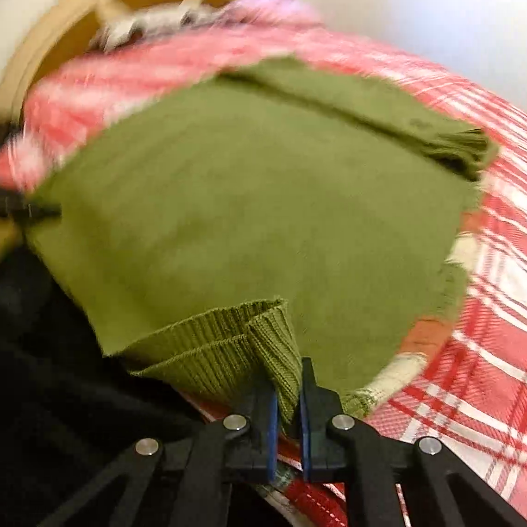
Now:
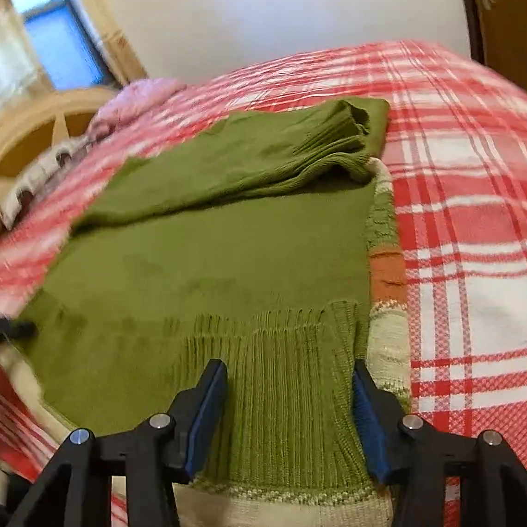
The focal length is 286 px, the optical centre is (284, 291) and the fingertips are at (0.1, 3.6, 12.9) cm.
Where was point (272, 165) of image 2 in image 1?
[422, 133]
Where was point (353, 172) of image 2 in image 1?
[468, 170]
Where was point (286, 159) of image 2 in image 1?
[432, 136]
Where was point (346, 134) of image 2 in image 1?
[475, 148]
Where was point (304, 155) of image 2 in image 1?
[444, 142]
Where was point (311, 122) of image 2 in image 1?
[453, 126]
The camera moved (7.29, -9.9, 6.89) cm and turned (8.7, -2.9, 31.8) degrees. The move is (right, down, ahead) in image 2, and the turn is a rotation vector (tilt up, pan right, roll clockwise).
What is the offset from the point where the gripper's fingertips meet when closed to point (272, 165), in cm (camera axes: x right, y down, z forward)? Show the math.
In image 1: (422, 133)
Lens distortion: too large to triangulate
Depth by eye ≈ 22.5 cm
Right of the camera ≈ -1.0 cm
Down from the camera ≈ -10.7 cm
From the fingertips = (right, down, depth) - fingertips = (-1.0, -10.7, 22.5) - (0.1, 3.6, 12.9) = (-1.1, -14.3, 9.6) cm
Between the fingers? no
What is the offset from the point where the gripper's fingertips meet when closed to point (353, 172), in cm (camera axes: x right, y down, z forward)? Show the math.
In image 1: (468, 170)
Lens distortion: too large to triangulate
Depth by eye ≈ 18.6 cm
Right of the camera ≈ 4.9 cm
Down from the camera ≈ -8.4 cm
From the fingertips = (right, down, depth) - fingertips = (4.9, -8.4, 18.6) - (0.1, 3.6, 12.9) = (4.8, -12.0, 5.7) cm
Between the fingers? no
